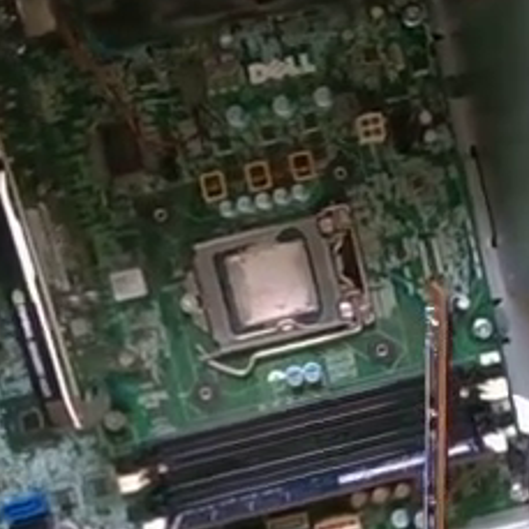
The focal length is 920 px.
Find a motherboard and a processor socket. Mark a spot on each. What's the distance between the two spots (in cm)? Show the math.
Motherboard: at (153, 262), depth ≈ 37.2 cm
Processor socket: at (276, 285), depth ≈ 37.1 cm
Difference in the image plane ≈ 5.1 cm
Depth difference = 37.2 - 37.1 = 0.1 cm
Straight-line distance = √(difference in the image plane² + depth difference²) = √(5.1² + 0.1²) = 5.1 cm
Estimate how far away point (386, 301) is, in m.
0.38
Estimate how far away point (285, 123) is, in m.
0.37
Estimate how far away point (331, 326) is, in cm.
37.6
